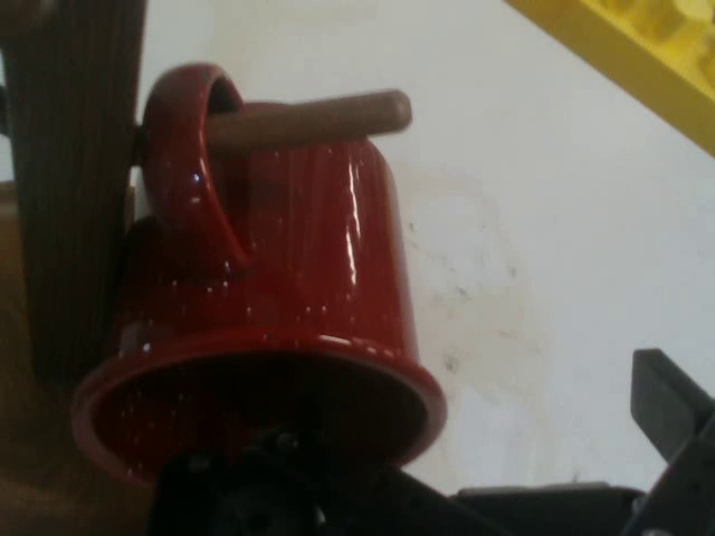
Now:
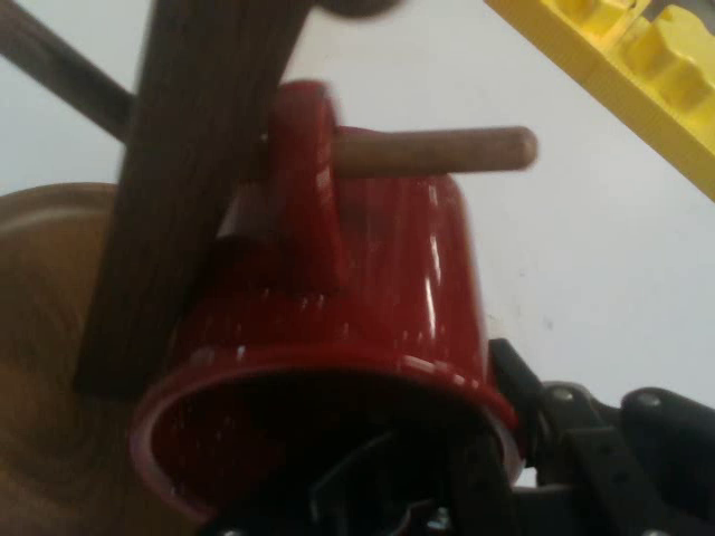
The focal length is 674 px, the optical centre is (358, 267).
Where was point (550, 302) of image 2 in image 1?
[511, 249]
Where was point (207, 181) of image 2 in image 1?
[99, 171]
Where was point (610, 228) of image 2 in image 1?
[571, 170]
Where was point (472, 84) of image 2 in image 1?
[423, 38]
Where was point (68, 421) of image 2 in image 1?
[32, 408]
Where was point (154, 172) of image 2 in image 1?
[47, 167]
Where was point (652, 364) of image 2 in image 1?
[617, 300]
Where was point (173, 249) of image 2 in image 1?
[87, 238]
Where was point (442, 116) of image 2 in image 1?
[394, 74]
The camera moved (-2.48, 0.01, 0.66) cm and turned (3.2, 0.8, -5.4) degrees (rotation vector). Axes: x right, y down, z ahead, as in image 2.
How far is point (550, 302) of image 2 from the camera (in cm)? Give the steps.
In image 1: (511, 249)
Lens distortion: small
Corrected for the turn = (511, 249) rotated by (-3.2, -0.8, 5.4) degrees = (500, 301)
Parallax in x = 500 - 550 = -50 px
Pixels from centre = 500 - 358 = 142 px
Depth = (focal length * move right - pixels from centre * move ahead) / parallax = (674 * (-2.48) - 142 * 0.66) / (-50) = (-1671.52 - 93.72) / (-50) = -1765.24 / (-50) = 35.3 cm
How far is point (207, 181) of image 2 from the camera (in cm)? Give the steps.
In image 1: (99, 171)
Lens distortion: small
Corrected for the turn = (99, 171) rotated by (-3.2, -0.8, 5.4) degrees = (99, 184)
Parallax in x = 99 - 207 = -108 px
Pixels from centre = 99 - 358 = -259 px
Depth = (focal length * move right - pixels from centre * move ahead) / parallax = (674 * (-2.48) - (-259) * 0.66) / (-108) = (-1671.52 - (-170.94)) / (-108) = -1500.58 / (-108) = 13.9 cm
